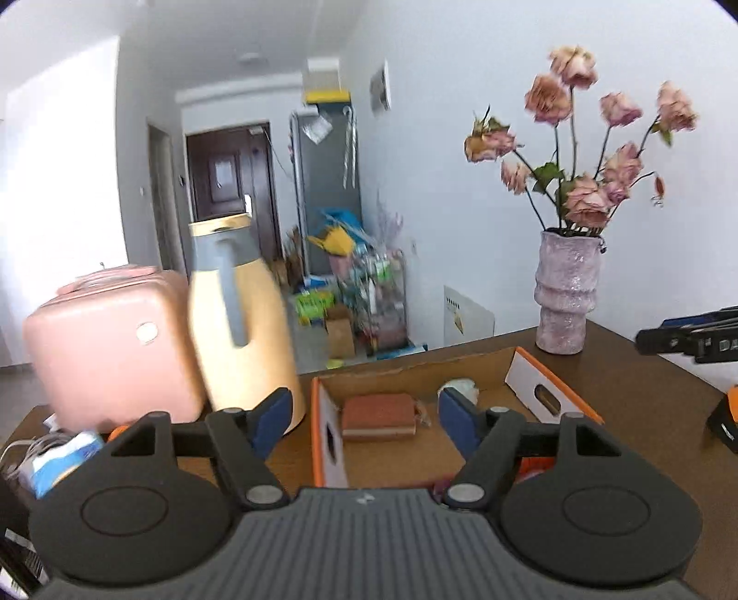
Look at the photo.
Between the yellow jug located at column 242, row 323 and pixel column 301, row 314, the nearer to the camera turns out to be the yellow jug located at column 242, row 323.
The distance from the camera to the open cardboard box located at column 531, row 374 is 0.48 metres.
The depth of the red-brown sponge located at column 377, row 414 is 0.46 metres.
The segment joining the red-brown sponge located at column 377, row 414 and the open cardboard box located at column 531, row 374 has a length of 0.24 metres.
